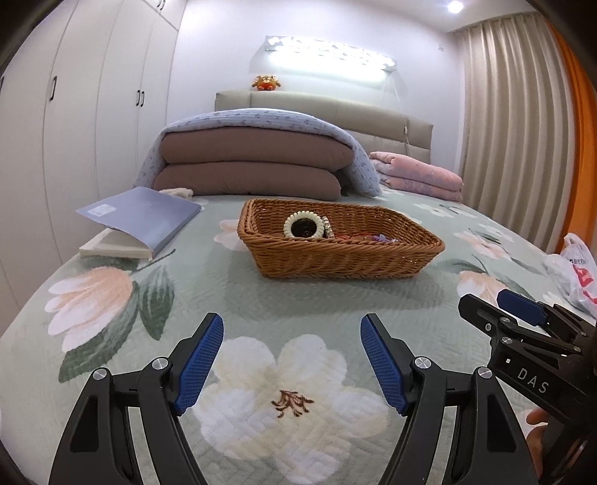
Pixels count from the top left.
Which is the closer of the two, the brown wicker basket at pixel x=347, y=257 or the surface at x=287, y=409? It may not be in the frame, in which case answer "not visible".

the surface at x=287, y=409

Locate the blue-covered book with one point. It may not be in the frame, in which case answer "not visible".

x=142, y=220

